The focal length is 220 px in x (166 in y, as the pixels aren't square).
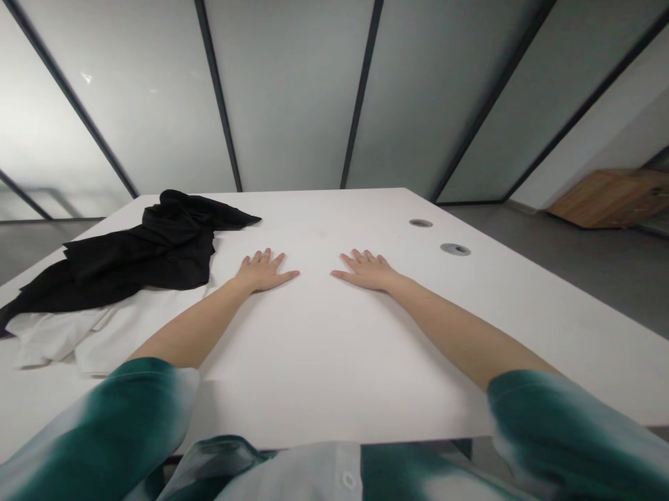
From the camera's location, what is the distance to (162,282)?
37.8 cm

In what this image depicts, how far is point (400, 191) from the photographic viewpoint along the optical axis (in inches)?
42.24

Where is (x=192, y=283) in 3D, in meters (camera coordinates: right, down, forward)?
(-0.297, 0.094, 0.403)

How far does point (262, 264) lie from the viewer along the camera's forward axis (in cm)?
47.4

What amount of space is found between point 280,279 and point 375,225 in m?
0.426

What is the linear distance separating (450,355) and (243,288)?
1.129ft

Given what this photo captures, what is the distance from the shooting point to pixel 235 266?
0.474 metres

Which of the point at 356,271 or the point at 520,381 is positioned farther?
the point at 356,271

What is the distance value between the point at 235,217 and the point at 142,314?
42.5 cm

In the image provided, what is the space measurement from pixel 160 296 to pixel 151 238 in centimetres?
21.6

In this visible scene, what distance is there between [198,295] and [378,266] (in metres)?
0.386

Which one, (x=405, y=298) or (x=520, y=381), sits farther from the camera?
(x=405, y=298)

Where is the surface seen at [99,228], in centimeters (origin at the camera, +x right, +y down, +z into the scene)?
(-78.4, -9.9, 57.9)

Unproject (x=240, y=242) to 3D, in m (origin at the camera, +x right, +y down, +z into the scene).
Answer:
(-0.265, -0.029, 0.569)

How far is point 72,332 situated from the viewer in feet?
0.858

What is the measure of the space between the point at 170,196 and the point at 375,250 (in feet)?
1.955

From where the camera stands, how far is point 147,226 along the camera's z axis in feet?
1.528

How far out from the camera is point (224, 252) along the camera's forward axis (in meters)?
0.518

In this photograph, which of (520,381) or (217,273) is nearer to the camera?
(520,381)

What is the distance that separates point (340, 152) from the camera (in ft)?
6.488

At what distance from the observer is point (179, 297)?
370mm
